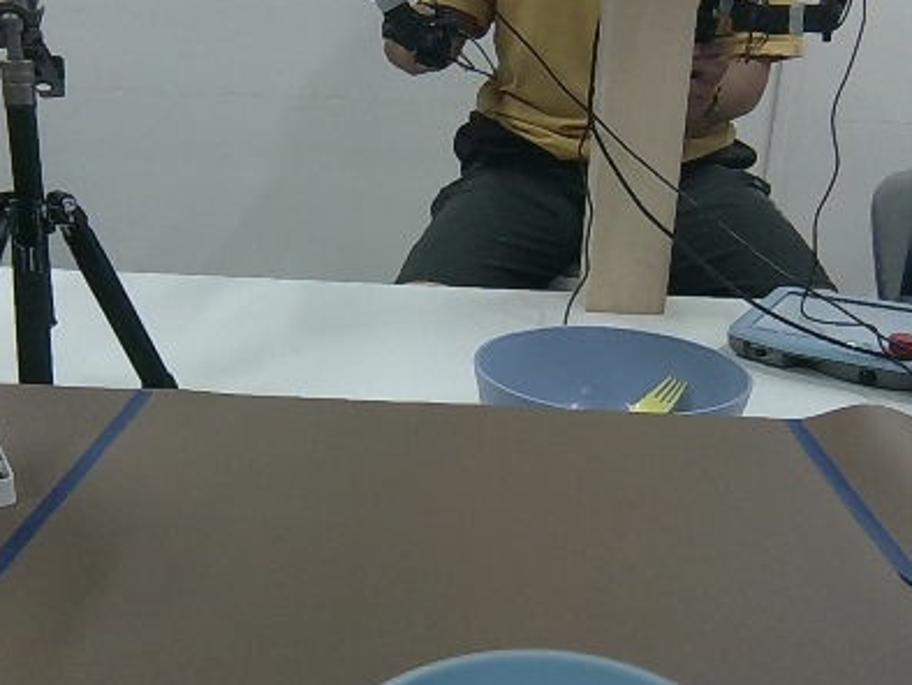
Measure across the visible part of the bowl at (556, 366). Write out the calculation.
Physical size ≈ 19.6 cm
Edge pixels: (475, 364), (748, 373)
Size in the image = √((748 − 475)² + (373 − 364)²) = 273 px
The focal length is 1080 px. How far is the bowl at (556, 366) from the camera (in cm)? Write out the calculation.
Distance from the camera = focal length × physical size / size in the image = 1080 × 19.6 / 273 = 77.5 cm
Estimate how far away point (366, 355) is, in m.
1.07
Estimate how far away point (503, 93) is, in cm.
168.8
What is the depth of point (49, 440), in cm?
59.0
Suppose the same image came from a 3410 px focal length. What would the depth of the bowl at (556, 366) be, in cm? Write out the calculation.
Distance from the camera = focal length × physical size / size in the image = 3410 × 19.6 / 273 = 244.8 cm
